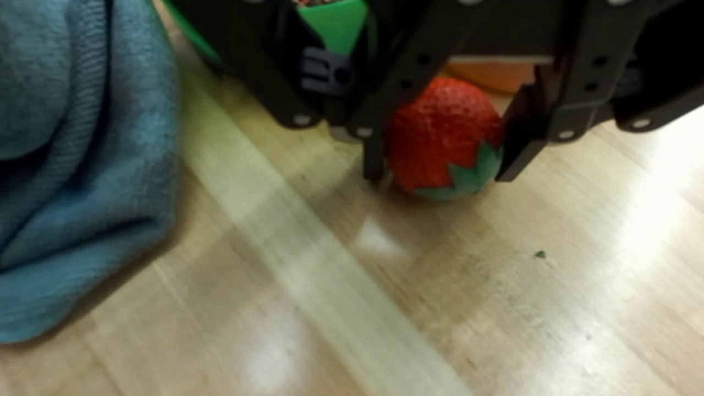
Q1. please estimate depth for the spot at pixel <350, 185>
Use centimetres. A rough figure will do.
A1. 17

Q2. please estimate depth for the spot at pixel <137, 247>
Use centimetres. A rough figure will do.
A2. 15

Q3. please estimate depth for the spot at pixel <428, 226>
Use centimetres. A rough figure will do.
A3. 16

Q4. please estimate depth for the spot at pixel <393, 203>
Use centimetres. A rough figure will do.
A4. 17

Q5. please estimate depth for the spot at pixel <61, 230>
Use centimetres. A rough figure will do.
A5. 15

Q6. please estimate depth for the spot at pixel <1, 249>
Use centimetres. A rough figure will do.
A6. 15

